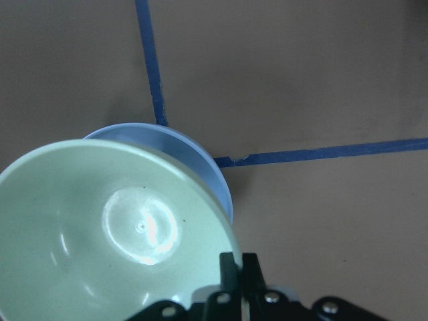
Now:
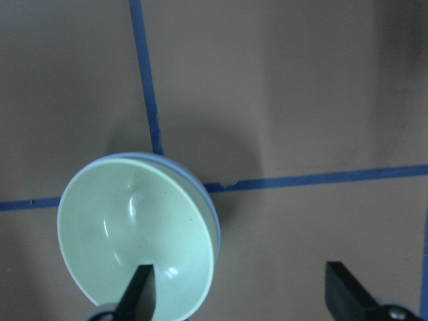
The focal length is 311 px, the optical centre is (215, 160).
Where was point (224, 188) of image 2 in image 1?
[234, 163]
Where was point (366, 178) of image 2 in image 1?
[387, 151]
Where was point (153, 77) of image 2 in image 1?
[156, 41]
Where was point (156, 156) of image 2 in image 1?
[159, 127]
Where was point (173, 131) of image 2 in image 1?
[178, 101]
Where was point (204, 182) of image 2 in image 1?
[213, 156]
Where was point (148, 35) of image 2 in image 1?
out of view
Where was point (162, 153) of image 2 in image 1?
[167, 125]
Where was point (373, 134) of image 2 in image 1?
[397, 102]
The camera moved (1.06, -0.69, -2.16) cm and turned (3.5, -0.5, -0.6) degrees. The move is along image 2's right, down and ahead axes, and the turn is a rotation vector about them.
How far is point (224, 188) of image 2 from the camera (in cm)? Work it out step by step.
Match in image 1: (234, 163)
Lens distortion: small
Corrected for the turn = (234, 163) rotated by (-3.5, 0.5, 0.6) degrees = (237, 182)
Parallax in x = 237 − 224 = 13 px
Pixels from centre = 237 − 215 = 22 px
Depth = (focal length × move right − pixels from centre × move ahead) / parallax = (311 × 1.06 − 22 × (-2.16)) / 13 = (329.66 − (-47.52)) / 13 = 377.18 / 13 = 29.0 cm
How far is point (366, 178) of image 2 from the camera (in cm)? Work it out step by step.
Match in image 1: (387, 151)
Lens distortion: small
Corrected for the turn = (387, 151) rotated by (-3.5, 0.5, 0.6) degrees = (391, 172)
Parallax in x = 391 − 366 = 25 px
Pixels from centre = 391 − 215 = 176 px
Depth = (focal length × move right − pixels from centre × move ahead) / parallax = (311 × 1.06 − 176 × (-2.16)) / 25 = (329.66 − (-380.16)) / 25 = 709.82 / 25 = 28.4 cm
